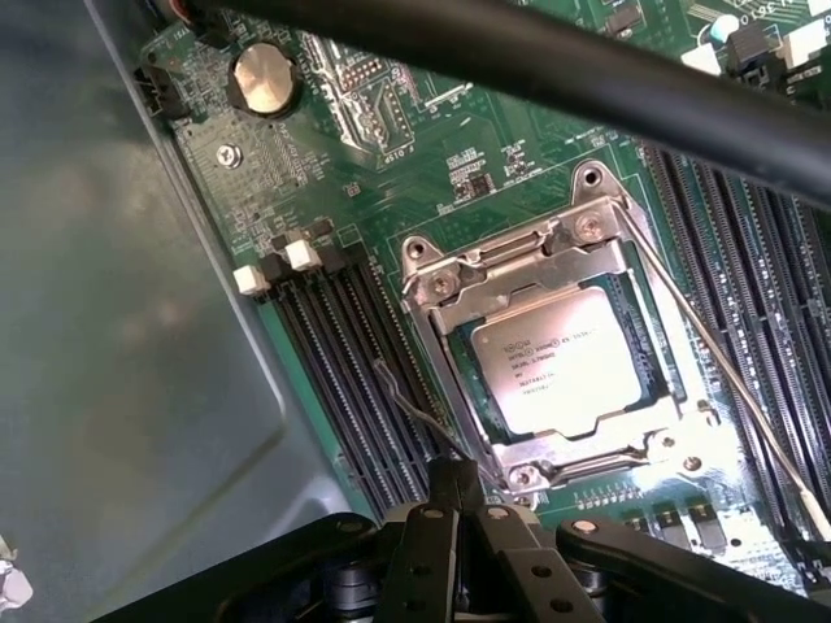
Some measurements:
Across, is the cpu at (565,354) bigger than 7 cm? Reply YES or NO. NO.
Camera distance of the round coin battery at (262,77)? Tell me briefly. About 15.5 cm.
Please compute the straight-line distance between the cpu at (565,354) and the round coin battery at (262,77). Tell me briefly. Straight line: 12.4 cm.
